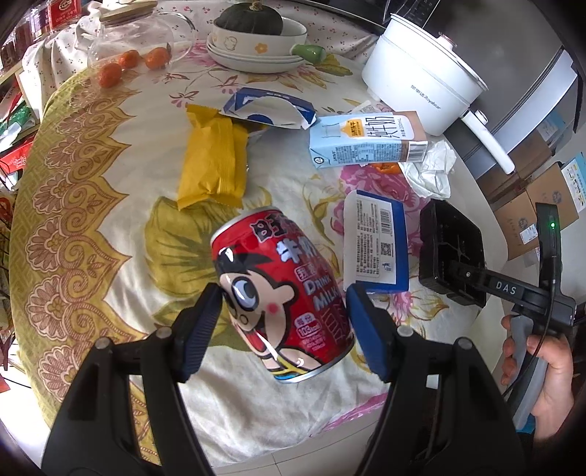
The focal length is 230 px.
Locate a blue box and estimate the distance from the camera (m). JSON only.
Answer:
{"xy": [377, 242], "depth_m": 0.183}

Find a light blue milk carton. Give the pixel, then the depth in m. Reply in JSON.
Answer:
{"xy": [366, 143], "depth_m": 0.189}

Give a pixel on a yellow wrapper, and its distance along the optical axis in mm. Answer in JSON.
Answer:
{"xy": [214, 161], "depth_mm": 176}

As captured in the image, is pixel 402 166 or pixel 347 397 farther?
pixel 402 166

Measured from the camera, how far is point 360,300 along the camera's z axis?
9.4 cm

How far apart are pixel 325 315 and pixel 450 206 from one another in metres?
0.233

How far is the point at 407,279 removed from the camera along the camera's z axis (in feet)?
0.575

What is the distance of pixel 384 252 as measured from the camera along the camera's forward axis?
180 mm

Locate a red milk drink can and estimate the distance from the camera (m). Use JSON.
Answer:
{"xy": [282, 300], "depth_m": 0.096}

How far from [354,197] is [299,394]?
0.173 meters

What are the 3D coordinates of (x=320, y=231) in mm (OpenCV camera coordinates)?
(34, 0, 202)

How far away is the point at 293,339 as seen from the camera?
0.091 metres

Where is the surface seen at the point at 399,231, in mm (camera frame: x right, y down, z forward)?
(109, 1, 192)

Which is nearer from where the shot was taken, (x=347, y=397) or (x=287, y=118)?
(x=347, y=397)

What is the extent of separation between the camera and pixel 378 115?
194 millimetres

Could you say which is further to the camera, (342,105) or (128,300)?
(342,105)

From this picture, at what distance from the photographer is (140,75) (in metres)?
0.234

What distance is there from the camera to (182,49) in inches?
11.03

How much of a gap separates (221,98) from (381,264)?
263mm

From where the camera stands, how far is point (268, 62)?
0.256 metres

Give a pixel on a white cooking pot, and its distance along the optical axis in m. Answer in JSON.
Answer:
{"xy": [421, 77], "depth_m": 0.250}

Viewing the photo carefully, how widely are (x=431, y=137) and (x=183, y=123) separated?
452 millimetres

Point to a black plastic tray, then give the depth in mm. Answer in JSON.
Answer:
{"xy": [451, 253], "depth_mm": 202}
